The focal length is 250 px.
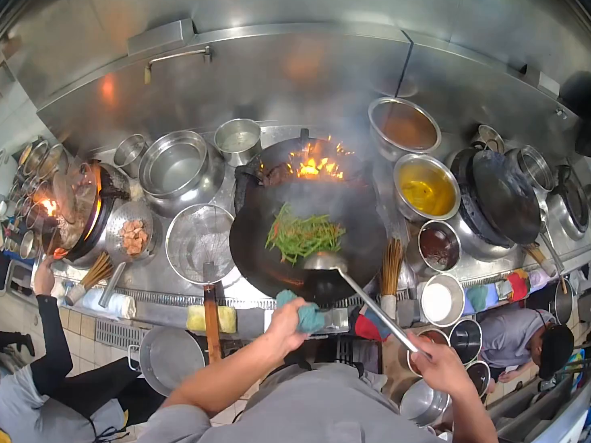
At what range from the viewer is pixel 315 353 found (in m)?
1.27

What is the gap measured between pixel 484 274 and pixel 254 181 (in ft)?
3.33

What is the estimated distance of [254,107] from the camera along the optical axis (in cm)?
109.3

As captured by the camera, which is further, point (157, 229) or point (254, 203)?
point (157, 229)

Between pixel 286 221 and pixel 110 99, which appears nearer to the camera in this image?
pixel 286 221

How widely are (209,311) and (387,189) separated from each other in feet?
2.64

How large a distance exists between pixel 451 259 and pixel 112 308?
3.854 ft

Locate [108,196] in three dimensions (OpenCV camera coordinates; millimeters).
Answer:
(-806, -104, 844)

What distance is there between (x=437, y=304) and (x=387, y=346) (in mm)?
211

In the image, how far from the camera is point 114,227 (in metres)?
0.85

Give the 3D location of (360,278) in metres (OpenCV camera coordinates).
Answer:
(0.191, 0.170, 0.702)

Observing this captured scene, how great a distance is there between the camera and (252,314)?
0.73m

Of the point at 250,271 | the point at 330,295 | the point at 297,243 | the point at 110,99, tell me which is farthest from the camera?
the point at 110,99

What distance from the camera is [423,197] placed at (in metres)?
0.82

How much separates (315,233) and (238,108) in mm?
752

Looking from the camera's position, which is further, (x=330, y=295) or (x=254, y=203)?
(x=254, y=203)

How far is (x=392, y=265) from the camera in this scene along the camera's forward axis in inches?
29.70

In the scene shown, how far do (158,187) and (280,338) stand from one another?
862 mm

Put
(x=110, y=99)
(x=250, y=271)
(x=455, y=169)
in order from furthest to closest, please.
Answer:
(x=110, y=99)
(x=455, y=169)
(x=250, y=271)

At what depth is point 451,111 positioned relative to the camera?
41.19 inches

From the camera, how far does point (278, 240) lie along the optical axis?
2.500 ft

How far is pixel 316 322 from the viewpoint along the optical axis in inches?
17.97

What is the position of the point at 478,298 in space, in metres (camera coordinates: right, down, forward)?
(0.640, 0.274, 0.660)
